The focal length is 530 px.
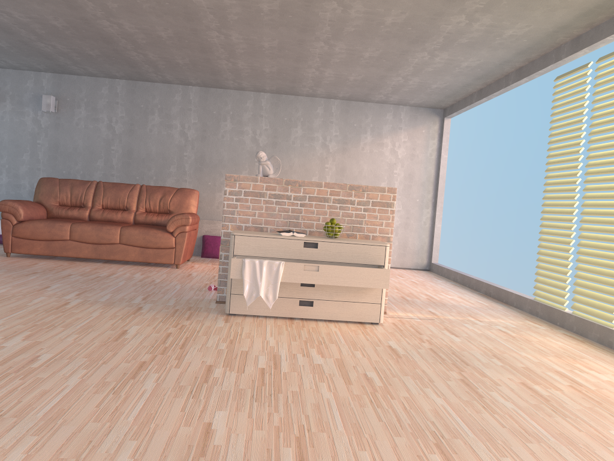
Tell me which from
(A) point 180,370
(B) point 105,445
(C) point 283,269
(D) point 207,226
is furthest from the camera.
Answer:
(D) point 207,226

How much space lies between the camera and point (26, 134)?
7.69m

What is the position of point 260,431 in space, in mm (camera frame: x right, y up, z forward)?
(-172, -747, 1973)

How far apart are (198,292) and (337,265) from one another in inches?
63.2

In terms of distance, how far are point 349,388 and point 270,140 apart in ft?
19.2

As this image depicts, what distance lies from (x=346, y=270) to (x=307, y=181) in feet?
3.13

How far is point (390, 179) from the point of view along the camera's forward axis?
8075 millimetres

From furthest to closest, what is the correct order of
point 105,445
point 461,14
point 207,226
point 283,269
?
point 207,226 → point 461,14 → point 283,269 → point 105,445

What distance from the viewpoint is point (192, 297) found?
4517 mm

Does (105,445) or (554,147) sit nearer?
(105,445)

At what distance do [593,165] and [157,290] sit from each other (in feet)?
12.4

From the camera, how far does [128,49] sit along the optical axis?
239 inches

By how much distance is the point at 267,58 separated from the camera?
19.7ft

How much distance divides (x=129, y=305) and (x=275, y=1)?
2656 mm

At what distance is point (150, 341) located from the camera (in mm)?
3074

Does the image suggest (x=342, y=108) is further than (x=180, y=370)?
Yes

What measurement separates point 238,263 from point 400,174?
4915mm

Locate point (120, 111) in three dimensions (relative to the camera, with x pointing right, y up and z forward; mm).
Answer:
(-2718, 1729, 7764)

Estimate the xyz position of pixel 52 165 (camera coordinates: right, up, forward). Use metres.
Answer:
(-3.70, 0.95, 7.73)

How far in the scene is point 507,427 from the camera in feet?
7.24

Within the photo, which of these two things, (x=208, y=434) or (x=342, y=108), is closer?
(x=208, y=434)

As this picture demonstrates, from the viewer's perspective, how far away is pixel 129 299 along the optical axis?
421 cm

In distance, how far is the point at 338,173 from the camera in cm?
802
